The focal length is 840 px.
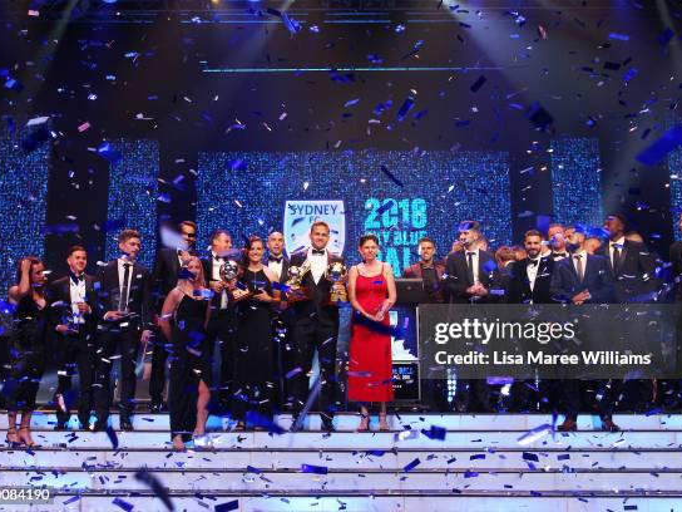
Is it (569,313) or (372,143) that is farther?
(372,143)

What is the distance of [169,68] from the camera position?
33.5 ft

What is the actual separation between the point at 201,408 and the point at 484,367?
2.03 meters

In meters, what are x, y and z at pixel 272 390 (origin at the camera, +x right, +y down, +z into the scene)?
(-0.49, 0.97, 6.03)

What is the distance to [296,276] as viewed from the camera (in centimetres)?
615

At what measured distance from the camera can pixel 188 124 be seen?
10250mm

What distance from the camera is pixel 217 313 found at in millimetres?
5964

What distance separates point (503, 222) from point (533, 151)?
972 millimetres

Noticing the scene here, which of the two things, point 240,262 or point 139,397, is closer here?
point 240,262

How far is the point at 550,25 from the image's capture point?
9.99m

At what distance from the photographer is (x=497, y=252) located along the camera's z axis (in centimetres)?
790

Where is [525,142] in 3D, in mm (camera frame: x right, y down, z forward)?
(2248, -1379, 10130)

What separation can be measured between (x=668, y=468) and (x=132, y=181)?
23.3 ft

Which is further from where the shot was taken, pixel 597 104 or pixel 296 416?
pixel 597 104

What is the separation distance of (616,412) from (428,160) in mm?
4422

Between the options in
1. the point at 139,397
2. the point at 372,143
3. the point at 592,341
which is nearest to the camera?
the point at 592,341

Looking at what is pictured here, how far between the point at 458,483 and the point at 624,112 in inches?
260

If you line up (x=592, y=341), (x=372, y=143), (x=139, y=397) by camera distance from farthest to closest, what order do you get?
(x=372, y=143)
(x=139, y=397)
(x=592, y=341)

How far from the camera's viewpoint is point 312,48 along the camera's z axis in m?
10.2

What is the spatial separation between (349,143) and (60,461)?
5.74 metres

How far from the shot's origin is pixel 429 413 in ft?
20.6

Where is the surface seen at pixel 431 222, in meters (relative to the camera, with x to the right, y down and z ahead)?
(1.08, -0.39, 9.90)

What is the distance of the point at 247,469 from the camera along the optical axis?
5070 millimetres
